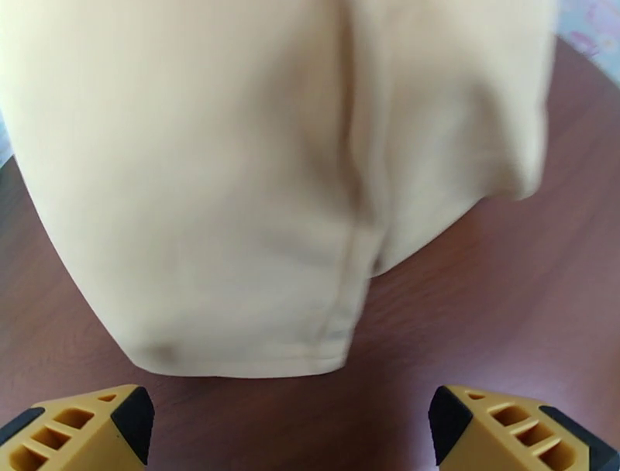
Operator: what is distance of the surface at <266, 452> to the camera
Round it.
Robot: about 14 cm
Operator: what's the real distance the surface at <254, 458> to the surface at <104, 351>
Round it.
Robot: about 12 cm
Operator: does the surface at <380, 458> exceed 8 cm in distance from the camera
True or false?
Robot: true
